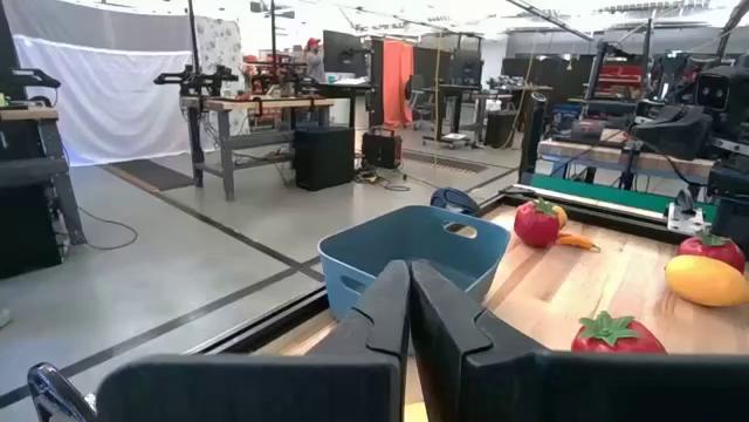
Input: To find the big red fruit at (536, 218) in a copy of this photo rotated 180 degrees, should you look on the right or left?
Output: left
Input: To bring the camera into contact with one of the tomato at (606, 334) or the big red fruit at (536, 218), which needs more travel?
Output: the big red fruit
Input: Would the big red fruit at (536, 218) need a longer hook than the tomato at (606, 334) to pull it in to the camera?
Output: yes
